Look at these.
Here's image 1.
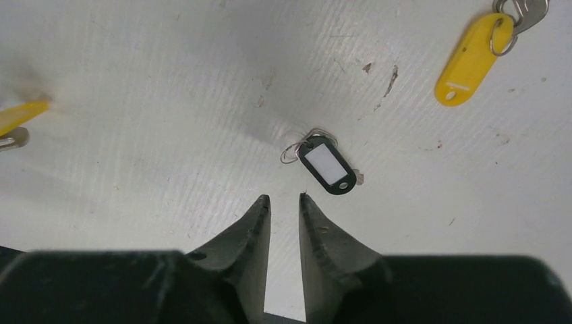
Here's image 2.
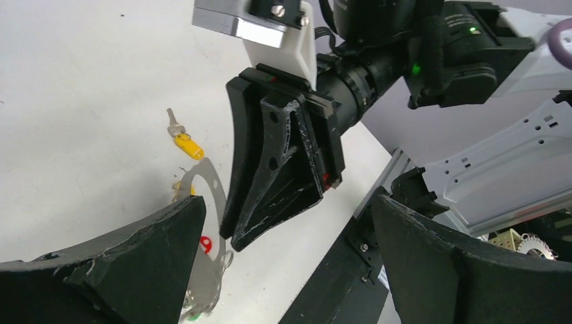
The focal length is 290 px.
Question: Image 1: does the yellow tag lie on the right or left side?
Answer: right

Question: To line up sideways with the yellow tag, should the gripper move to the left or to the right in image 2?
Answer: left

